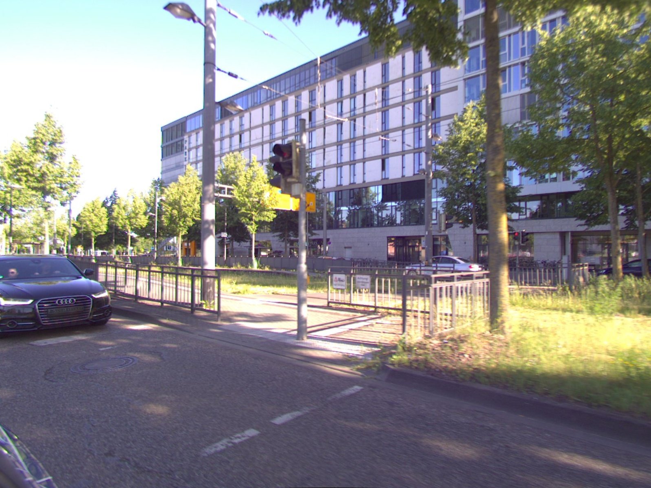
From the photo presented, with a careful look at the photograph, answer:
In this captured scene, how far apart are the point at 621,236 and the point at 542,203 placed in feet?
22.8

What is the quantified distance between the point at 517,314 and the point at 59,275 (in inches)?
384

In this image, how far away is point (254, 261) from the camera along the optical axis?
2674cm

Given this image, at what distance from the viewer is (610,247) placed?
35895 mm

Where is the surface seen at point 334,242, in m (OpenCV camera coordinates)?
(1.24, -0.20, 55.00)

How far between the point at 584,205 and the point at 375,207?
28.1m

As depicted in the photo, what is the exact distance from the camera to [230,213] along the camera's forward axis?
46.1 m

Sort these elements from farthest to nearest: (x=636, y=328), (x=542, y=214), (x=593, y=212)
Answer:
(x=542, y=214)
(x=593, y=212)
(x=636, y=328)

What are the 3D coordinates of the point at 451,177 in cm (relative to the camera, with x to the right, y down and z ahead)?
(943, -481, 3024)

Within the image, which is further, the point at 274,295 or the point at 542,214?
the point at 542,214

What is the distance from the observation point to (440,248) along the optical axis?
1755 inches

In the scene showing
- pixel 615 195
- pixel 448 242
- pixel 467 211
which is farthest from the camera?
pixel 448 242

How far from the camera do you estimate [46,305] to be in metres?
7.82

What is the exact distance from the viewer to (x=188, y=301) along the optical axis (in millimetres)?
10748

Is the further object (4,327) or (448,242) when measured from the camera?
(448,242)

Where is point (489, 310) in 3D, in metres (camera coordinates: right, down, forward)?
(2.83, 1.12, 6.97)

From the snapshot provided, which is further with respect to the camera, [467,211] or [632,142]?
[467,211]

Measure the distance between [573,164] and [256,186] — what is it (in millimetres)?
17464

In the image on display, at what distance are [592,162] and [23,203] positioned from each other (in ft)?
109

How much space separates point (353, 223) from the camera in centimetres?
5314

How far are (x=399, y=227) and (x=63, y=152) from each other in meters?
36.3

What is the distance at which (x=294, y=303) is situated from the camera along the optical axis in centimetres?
1025

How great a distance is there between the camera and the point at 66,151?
19.2 metres
